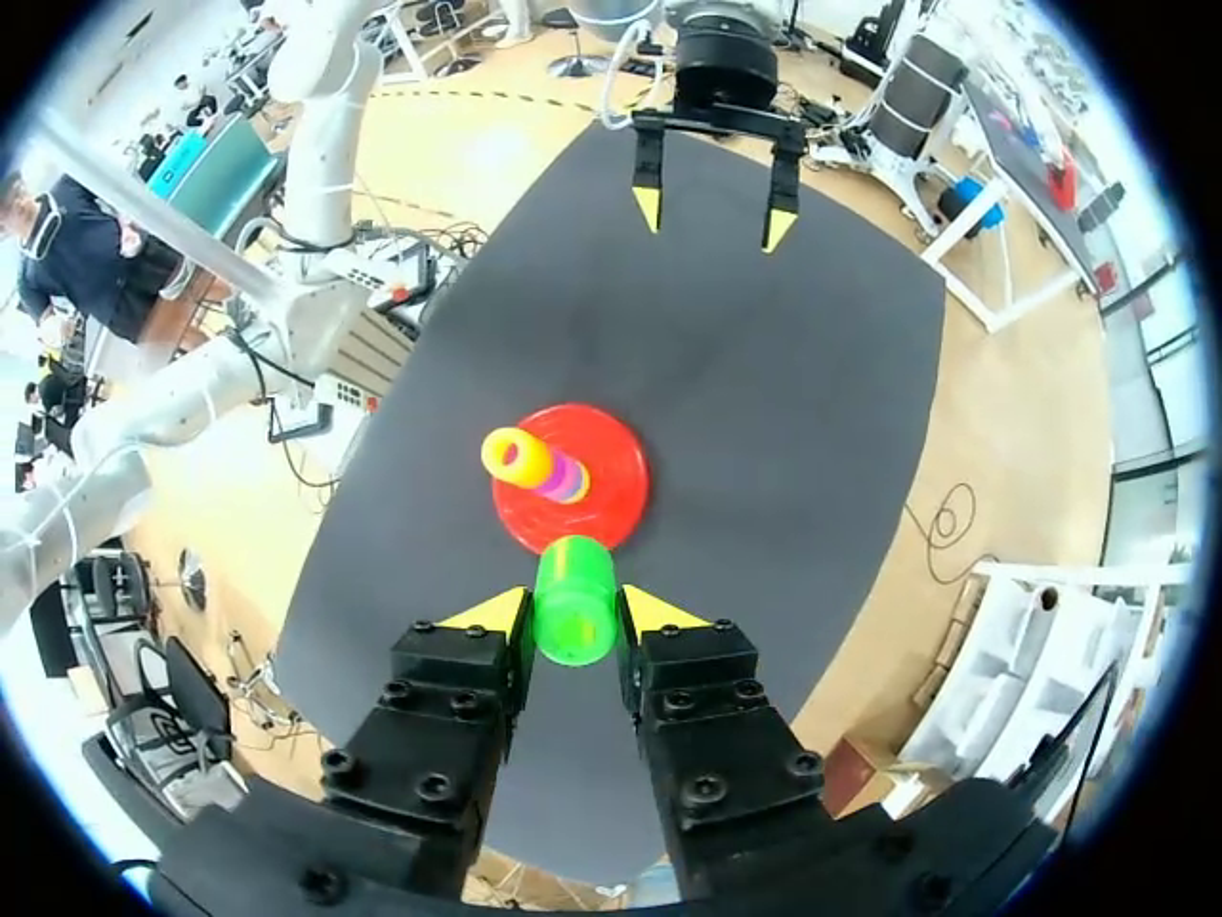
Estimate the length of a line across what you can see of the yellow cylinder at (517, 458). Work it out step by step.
Actual span ≈ 2.9 cm
Edge pixels: (509, 483), (526, 432)
Apparent span = √((526 − 509)² + (483 − 432)²) = 54 px
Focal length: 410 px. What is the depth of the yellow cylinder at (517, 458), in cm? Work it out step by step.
Distance from the camera = focal length × actual span / apparent span = 410 × 2.9 / 54 = 22.0 cm
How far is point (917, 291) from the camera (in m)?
0.425
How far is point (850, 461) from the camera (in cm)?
41.7
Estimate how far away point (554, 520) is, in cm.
42.8
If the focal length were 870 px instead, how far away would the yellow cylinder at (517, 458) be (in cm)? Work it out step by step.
Distance from the camera = focal length × actual span / apparent span = 870 × 2.9 / 54 = 46.7 cm
